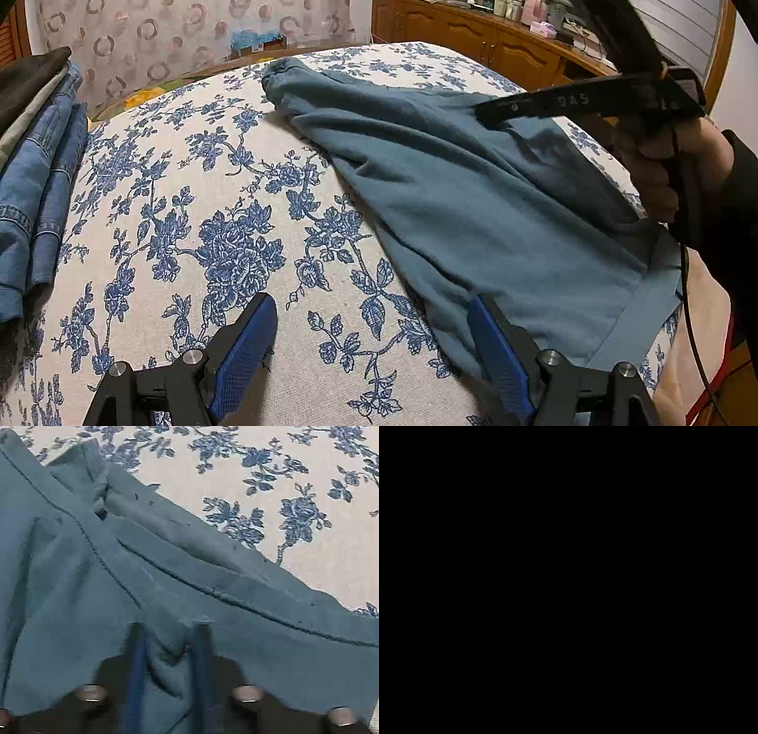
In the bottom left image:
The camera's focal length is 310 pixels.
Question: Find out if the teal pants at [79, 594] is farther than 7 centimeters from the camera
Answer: Yes.

